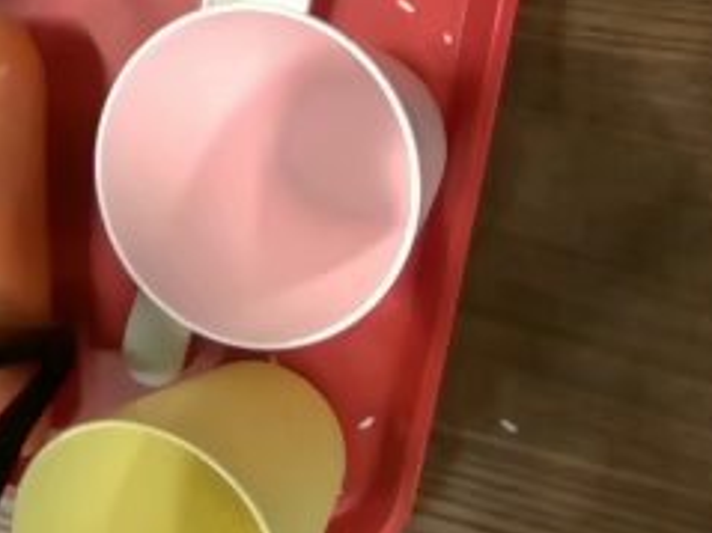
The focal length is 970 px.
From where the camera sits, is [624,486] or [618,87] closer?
[618,87]

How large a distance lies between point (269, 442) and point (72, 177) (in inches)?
4.79

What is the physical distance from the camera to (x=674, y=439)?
28.2cm

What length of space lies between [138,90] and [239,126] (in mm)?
54

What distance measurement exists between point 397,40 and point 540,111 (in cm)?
4.6

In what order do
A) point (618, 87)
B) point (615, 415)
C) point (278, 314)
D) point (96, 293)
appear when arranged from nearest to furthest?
1. point (278, 314)
2. point (618, 87)
3. point (615, 415)
4. point (96, 293)

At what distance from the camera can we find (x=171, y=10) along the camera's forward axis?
296mm

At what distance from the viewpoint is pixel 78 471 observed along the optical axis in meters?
0.26

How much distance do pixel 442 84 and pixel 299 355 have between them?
0.10 m

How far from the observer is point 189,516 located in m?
0.31

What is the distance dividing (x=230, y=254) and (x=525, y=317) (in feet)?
0.30

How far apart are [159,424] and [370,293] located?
0.213ft

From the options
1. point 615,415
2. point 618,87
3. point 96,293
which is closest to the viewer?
point 618,87

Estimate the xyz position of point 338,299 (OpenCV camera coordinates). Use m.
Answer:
(-0.005, 0.007, 0.234)

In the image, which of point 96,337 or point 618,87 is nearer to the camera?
point 618,87

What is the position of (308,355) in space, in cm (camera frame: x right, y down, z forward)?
(-1.5, 2.7, 30.6)

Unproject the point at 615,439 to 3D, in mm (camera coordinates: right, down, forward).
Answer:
(75, 49, 287)

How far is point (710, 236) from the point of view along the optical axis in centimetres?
26.7

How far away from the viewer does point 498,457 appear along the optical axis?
0.30m

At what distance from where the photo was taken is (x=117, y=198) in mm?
225

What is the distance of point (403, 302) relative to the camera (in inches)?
11.53

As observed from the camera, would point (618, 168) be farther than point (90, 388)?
No

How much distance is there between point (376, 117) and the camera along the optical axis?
0.927 feet
